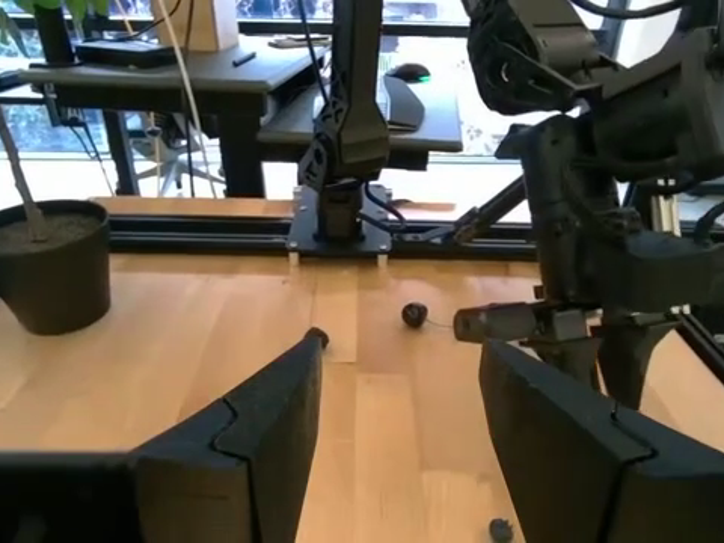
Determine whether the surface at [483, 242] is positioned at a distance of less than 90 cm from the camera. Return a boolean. True
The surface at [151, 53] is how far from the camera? Roughly 88.3 cm
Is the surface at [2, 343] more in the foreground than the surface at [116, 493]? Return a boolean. False
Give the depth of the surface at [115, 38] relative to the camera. Roughly 95.8 cm
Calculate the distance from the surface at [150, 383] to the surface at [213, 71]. Roughly 64.4 cm
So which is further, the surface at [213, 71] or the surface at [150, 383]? The surface at [213, 71]
